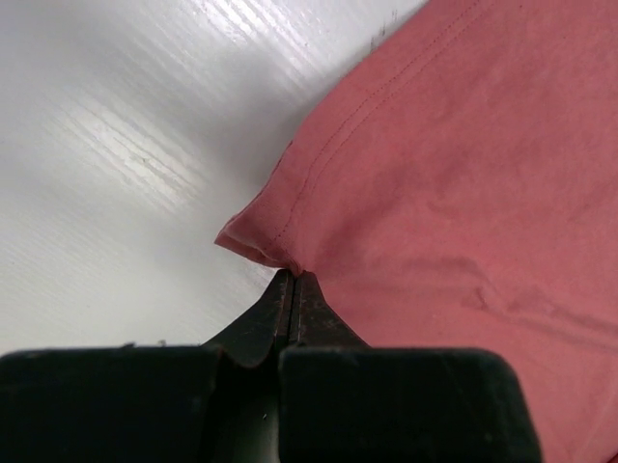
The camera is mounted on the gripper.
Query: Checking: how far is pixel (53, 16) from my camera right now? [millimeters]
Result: 149mm
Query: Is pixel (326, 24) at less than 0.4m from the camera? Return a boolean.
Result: True
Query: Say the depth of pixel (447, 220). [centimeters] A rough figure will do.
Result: 21cm
